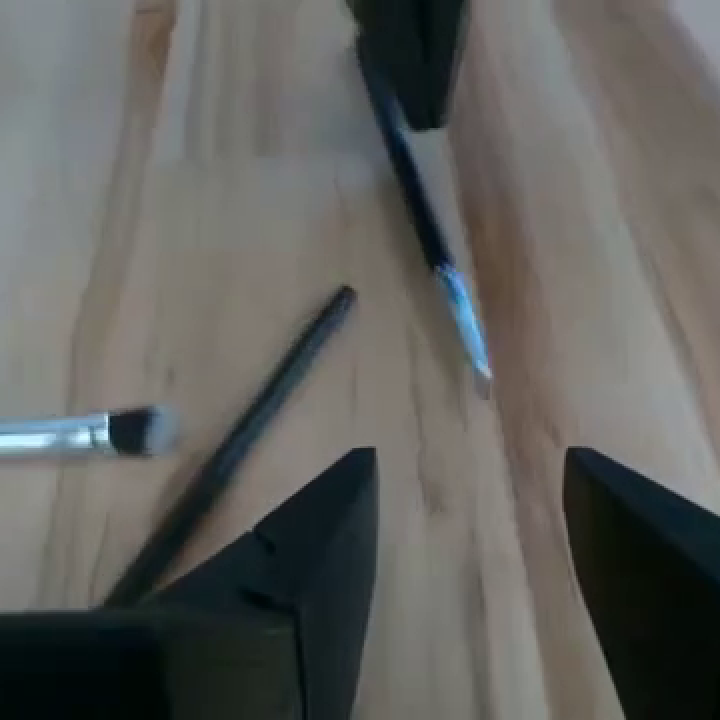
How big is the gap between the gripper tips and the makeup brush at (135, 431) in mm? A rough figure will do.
76

